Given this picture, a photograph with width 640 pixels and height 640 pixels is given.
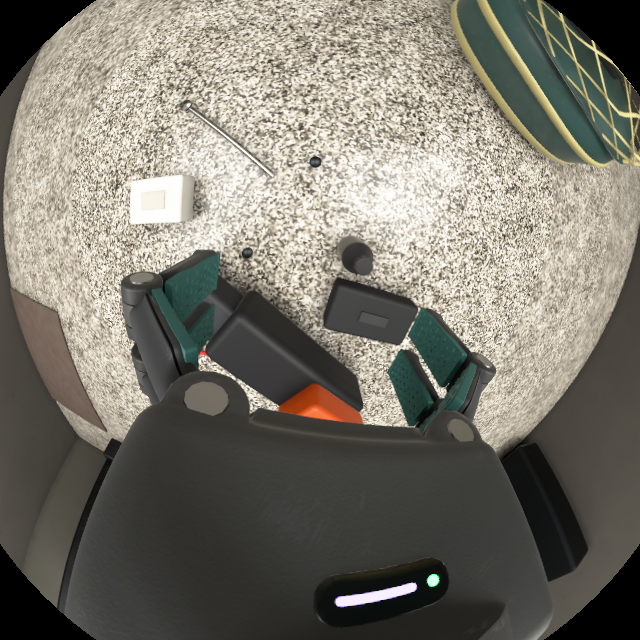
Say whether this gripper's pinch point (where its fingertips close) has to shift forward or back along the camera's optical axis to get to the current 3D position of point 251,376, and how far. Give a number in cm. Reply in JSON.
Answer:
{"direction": "forward", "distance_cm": 28.9}

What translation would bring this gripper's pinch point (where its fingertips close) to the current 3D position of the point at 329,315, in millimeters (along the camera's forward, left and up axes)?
(320, -21, 9)

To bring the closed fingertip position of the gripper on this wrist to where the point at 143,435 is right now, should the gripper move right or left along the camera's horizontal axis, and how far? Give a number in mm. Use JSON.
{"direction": "left", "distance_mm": 22}

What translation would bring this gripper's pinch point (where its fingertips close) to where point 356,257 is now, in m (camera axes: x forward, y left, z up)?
(0.213, -0.058, 0.094)

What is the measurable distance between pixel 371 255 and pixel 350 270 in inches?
1.65

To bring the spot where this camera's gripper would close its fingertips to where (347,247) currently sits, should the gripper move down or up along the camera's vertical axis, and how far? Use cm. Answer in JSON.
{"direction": "up", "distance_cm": 11.5}

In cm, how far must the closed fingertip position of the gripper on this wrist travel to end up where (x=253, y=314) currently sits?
27.7

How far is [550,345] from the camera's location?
600 millimetres

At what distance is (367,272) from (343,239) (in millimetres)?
118

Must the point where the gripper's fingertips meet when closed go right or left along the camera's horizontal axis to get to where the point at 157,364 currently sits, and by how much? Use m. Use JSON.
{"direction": "left", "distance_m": 0.035}

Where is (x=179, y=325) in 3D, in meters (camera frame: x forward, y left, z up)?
(0.052, 0.035, -0.001)

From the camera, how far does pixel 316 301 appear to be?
1.615 feet

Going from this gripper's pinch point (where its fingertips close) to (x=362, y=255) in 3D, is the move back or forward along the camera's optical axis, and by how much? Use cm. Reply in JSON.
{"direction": "forward", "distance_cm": 20.1}

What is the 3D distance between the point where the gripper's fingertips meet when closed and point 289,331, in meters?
0.323

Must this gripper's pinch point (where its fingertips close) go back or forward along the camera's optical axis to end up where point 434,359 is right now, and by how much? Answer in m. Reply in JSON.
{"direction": "back", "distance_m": 0.024}

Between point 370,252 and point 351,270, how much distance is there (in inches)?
1.67

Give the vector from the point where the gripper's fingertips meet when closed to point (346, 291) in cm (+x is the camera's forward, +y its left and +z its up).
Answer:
(29.5, -5.1, 5.2)

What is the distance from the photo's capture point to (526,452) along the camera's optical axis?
78.0cm

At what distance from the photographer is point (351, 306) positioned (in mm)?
439

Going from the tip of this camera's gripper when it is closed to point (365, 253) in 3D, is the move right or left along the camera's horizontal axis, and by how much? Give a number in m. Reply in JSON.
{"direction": "right", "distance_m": 0.073}
